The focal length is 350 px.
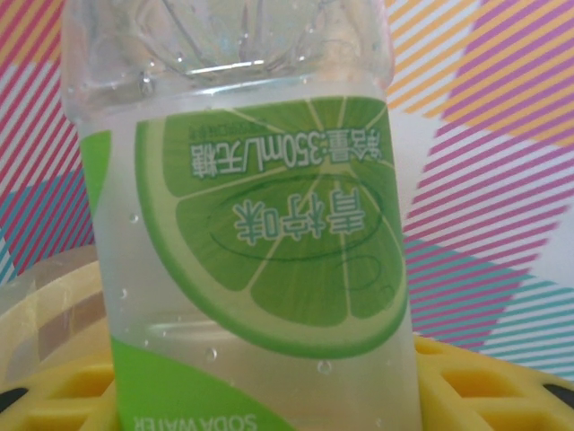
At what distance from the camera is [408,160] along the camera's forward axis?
0.798ft

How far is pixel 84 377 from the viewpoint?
0.06 meters

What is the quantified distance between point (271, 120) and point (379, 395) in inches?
1.82

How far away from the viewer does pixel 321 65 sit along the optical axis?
0.06 m

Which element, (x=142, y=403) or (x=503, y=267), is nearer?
(x=142, y=403)

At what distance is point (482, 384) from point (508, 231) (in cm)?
20.6

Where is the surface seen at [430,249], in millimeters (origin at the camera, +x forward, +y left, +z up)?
(263, -112, -24)

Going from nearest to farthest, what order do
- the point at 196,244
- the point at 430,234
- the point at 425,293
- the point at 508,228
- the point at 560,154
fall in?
the point at 196,244 < the point at 560,154 < the point at 508,228 < the point at 430,234 < the point at 425,293

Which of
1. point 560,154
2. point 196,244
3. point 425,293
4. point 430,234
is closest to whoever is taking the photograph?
point 196,244

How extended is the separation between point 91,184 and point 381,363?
56mm

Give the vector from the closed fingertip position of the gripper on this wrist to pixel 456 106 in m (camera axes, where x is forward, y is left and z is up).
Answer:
(0.124, -0.108, 0.104)

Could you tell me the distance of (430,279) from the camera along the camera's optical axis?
27.4 centimetres

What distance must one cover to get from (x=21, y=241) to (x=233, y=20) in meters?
0.30

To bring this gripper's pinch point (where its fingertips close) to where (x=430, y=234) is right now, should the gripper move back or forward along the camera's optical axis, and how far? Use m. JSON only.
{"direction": "forward", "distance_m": 0.166}

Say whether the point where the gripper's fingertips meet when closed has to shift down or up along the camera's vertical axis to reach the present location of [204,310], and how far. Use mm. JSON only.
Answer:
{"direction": "up", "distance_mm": 21}

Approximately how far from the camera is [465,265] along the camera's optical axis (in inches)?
10.14

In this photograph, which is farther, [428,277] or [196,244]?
[428,277]

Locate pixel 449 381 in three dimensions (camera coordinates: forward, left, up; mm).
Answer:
(70, -34, -33)

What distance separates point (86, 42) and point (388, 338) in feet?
0.24

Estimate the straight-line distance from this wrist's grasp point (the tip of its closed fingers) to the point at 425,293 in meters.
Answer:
0.22

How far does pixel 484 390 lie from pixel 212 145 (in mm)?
66

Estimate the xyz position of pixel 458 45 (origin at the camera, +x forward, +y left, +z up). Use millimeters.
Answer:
(203, -103, 99)

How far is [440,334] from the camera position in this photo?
0.29m

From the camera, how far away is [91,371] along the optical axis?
67mm

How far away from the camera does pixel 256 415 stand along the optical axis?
5.2cm

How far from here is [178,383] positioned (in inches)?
2.06

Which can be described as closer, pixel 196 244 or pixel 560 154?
pixel 196 244
